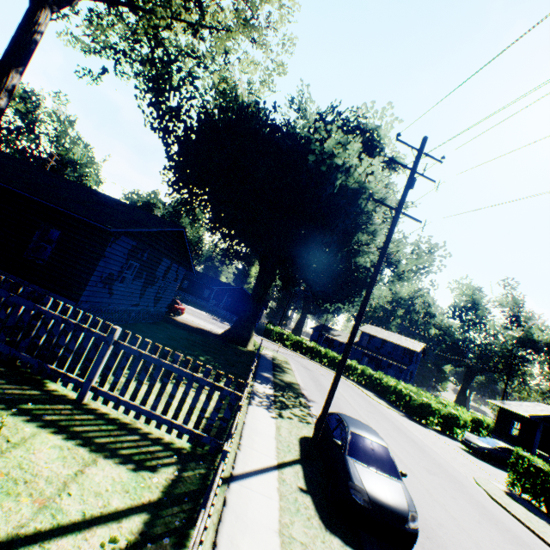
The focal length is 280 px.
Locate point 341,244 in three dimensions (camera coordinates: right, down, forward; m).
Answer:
(5.42, -2.48, 22.38)

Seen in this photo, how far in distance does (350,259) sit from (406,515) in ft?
60.8

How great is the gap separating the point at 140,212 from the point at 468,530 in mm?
19723

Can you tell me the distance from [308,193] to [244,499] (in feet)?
65.1

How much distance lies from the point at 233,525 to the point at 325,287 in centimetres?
2465

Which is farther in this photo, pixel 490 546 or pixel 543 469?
pixel 543 469

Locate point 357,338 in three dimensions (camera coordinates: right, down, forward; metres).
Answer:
(17.79, 13.69, 59.59)

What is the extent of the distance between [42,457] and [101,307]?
31.1 ft

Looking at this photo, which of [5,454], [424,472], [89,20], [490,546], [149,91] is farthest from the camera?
[149,91]

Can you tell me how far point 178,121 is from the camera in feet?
65.9

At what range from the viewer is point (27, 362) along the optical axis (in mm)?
6938

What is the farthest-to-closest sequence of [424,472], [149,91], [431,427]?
[431,427]
[149,91]
[424,472]

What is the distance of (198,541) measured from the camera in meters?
3.11

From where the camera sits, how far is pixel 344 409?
17.9 m

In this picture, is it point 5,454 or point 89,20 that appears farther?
point 89,20

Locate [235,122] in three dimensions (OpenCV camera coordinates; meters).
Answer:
(-2.58, -10.07, 18.16)

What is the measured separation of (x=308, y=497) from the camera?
664 centimetres

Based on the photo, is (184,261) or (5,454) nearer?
(5,454)

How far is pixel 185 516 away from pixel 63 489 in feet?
6.58

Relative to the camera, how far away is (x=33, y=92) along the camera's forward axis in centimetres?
7069

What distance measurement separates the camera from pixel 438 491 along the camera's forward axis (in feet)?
35.4

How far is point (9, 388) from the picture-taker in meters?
6.16

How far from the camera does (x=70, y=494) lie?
14.1 ft
